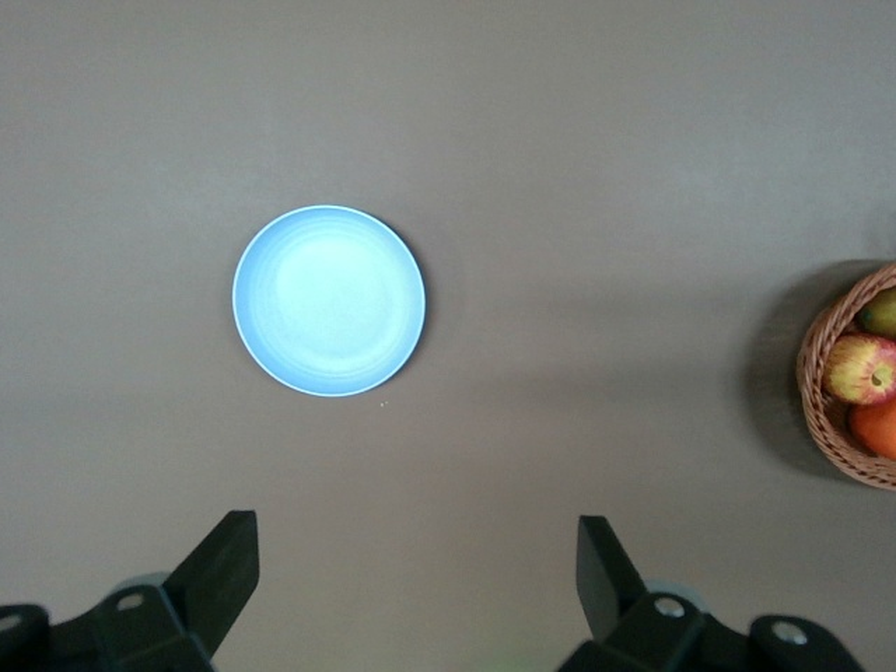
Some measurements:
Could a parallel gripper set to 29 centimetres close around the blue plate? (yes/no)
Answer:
yes
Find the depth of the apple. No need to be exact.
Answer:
around 51 centimetres
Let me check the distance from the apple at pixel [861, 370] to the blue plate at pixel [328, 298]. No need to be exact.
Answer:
around 53 centimetres
